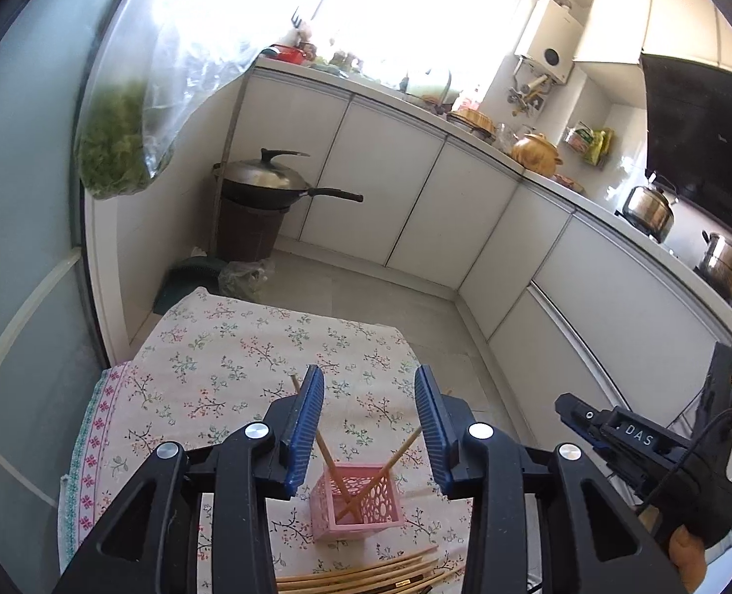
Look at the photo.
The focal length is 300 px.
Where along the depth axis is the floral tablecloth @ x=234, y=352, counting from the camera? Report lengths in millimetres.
464 millimetres
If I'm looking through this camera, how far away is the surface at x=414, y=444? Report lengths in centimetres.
45.3 centimetres
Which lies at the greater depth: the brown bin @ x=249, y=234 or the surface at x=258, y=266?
the brown bin @ x=249, y=234
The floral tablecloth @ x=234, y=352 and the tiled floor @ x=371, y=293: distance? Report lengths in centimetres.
91.9 centimetres
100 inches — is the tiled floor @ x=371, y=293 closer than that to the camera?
yes
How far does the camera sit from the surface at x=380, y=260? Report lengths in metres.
1.385 metres
